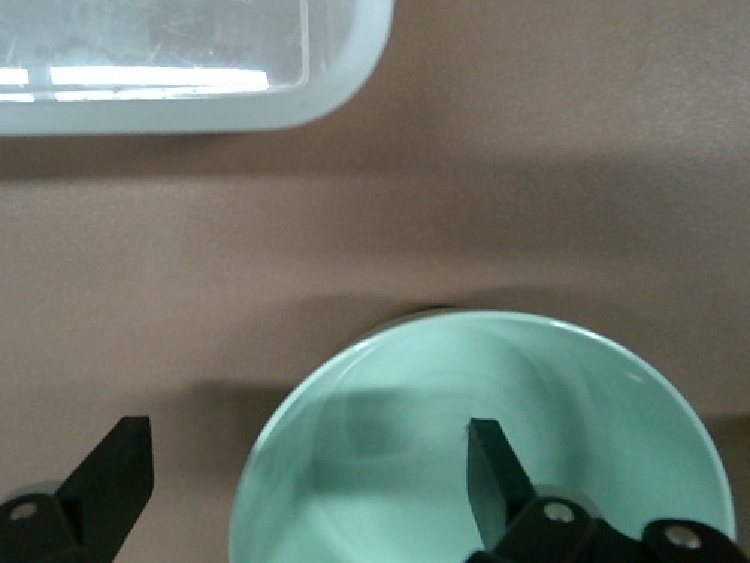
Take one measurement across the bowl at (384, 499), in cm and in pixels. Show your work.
Physical span ≈ 11.2 cm
Edges: (239, 484), (691, 409)
Apparent span = √((691 − 239)² + (484 − 409)²) = 458 px
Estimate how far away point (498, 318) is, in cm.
15.0
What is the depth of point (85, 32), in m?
0.16
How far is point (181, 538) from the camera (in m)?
0.18
